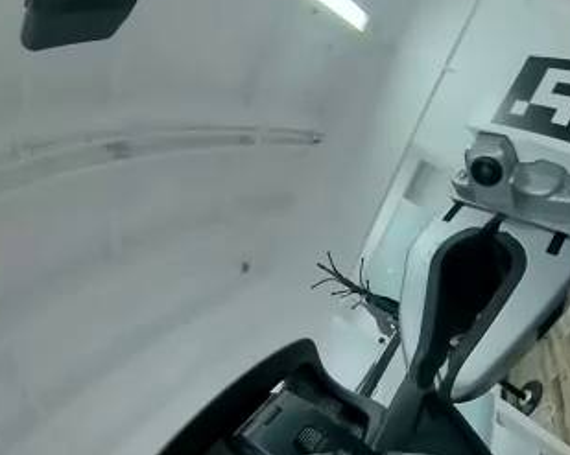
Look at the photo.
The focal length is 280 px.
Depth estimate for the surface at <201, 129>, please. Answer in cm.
334.6 centimetres.

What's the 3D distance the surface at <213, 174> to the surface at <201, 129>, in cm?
73.9 centimetres.

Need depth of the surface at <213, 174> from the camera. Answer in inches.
156.4 inches.

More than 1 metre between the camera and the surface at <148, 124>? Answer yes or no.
Yes.

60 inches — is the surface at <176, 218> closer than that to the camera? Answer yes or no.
No.

